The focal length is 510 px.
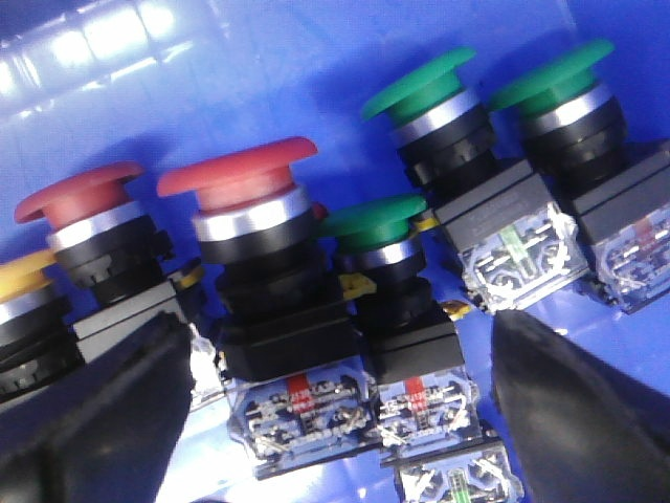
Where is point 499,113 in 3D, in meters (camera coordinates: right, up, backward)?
(0.053, 0.038, -0.168)

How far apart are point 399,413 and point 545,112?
98 millimetres

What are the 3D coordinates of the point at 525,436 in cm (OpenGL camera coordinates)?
(3.6, -3.9, -10.0)

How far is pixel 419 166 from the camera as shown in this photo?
0.153m

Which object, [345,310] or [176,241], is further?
[176,241]

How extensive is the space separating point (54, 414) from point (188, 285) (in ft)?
0.264

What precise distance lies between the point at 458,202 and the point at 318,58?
0.222 feet

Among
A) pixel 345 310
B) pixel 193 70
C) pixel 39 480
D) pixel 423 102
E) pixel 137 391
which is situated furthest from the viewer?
pixel 193 70

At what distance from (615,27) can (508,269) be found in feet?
0.268

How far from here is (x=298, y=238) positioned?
126 mm

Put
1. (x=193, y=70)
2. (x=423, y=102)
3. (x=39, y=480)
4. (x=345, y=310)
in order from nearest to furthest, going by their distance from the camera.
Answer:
(x=39, y=480) → (x=345, y=310) → (x=423, y=102) → (x=193, y=70)

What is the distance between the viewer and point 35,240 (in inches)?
6.80

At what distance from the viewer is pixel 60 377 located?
0.149m

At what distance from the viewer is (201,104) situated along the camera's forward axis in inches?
6.72

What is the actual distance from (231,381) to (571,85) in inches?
4.88

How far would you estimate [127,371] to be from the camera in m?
0.086

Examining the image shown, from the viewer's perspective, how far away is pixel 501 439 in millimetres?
155

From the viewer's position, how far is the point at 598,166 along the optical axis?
154 mm

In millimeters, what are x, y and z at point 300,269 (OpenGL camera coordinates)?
(-9, -10, -125)

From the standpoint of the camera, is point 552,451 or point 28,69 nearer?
point 552,451

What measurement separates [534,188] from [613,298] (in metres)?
0.045

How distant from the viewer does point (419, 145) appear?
15.1 centimetres
